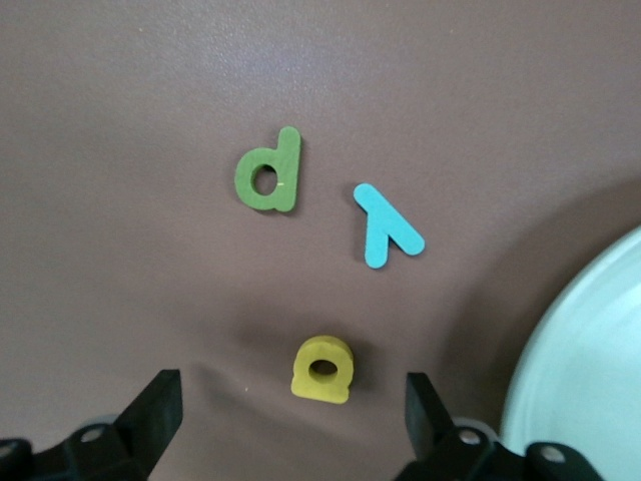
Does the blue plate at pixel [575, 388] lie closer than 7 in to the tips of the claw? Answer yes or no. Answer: Yes.
